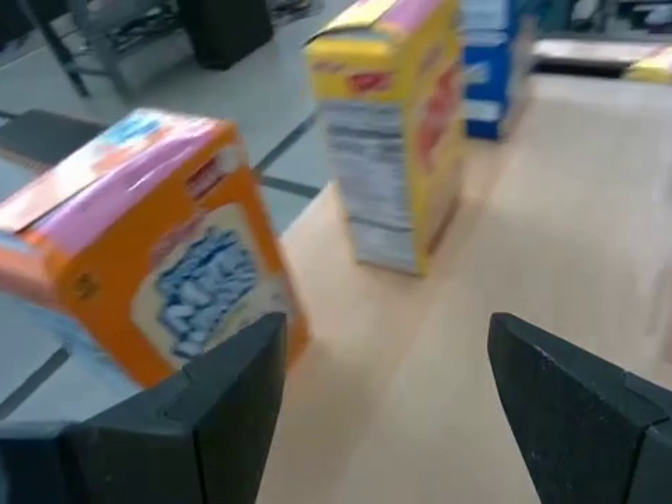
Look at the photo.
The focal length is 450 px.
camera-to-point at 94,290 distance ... 4.6 inches
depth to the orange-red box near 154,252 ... 5.0 inches
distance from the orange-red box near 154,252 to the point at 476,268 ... 6.4 inches
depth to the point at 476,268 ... 9.2 inches
